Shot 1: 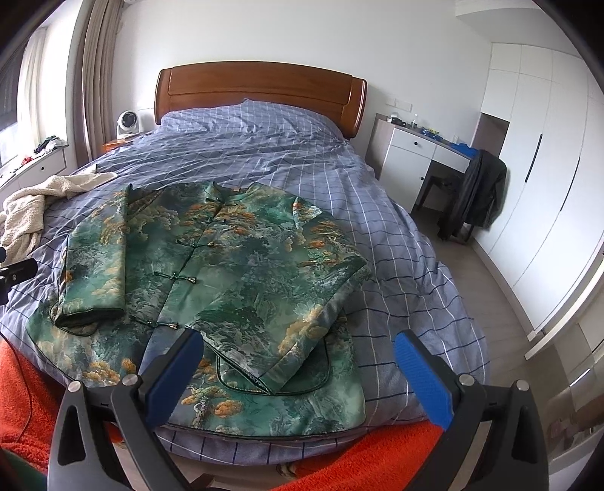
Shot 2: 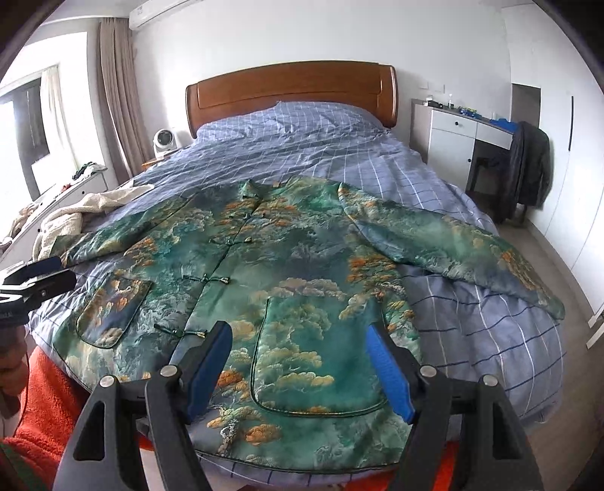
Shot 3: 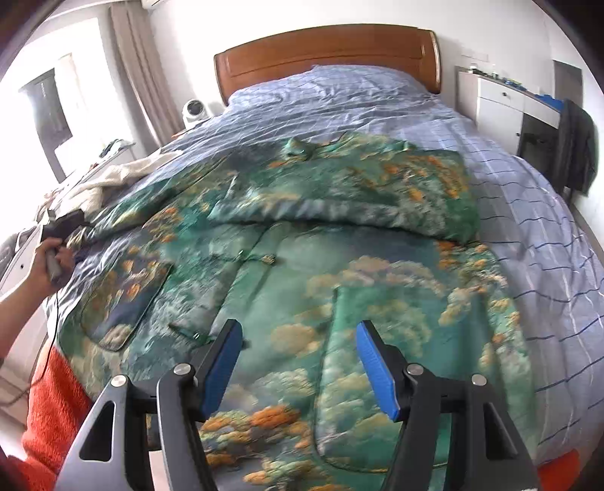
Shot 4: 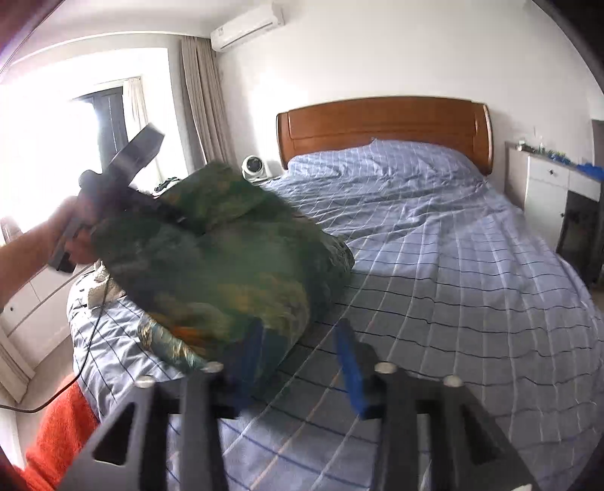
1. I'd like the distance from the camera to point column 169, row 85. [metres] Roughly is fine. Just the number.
1.6
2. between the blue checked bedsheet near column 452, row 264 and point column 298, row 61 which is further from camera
point column 298, row 61
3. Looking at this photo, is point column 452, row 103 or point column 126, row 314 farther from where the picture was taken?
point column 452, row 103
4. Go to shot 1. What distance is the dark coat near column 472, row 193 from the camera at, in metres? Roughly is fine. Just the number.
1.4
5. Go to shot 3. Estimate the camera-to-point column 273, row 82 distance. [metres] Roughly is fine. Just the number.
1.3
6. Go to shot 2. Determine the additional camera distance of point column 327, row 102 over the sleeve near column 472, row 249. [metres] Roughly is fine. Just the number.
1.1
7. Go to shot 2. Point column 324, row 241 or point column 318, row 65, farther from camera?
point column 318, row 65
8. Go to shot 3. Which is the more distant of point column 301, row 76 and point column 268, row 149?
point column 301, row 76
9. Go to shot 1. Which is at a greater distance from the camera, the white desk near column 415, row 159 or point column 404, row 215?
white desk near column 415, row 159
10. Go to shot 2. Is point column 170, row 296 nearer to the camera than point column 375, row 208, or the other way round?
point column 170, row 296
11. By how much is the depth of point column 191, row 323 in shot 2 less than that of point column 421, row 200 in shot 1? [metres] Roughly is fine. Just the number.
1.8
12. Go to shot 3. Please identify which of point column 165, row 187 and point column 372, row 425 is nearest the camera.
point column 372, row 425
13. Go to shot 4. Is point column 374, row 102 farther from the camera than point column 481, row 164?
yes
